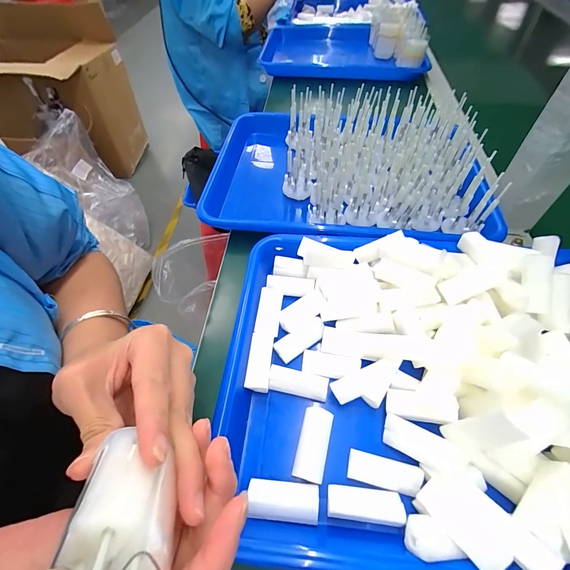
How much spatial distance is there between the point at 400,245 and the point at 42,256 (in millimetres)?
308

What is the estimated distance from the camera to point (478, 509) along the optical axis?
0.573 feet

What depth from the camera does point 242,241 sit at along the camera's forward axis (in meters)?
0.364

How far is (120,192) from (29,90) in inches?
20.59

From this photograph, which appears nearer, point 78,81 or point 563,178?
point 563,178

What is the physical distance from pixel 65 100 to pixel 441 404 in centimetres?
179.7

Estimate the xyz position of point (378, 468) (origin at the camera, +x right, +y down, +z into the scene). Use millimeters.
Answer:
(62, 122, 205)

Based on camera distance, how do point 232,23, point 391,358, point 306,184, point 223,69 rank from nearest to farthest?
point 391,358, point 306,184, point 232,23, point 223,69

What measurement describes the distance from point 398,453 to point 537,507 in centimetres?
7.4

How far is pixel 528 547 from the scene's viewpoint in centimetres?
15.7

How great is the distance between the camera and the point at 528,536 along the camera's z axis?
161 mm

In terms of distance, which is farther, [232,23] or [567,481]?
[232,23]

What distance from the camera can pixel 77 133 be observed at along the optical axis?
113.9cm

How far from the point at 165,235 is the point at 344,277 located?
1.356m

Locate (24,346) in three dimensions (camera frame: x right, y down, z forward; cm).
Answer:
(-15.0, 3.5, 17.6)

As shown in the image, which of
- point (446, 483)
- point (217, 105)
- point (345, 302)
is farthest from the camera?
point (217, 105)

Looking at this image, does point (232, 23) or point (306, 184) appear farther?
point (232, 23)

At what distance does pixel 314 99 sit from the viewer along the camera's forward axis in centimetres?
42.4

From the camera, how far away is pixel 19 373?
16.8 centimetres

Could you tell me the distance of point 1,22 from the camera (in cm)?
141.5

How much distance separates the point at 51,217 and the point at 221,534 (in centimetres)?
27.1

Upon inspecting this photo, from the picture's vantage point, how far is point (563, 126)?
25.6cm

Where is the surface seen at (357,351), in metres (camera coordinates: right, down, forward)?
(0.058, 0.053, 0.244)
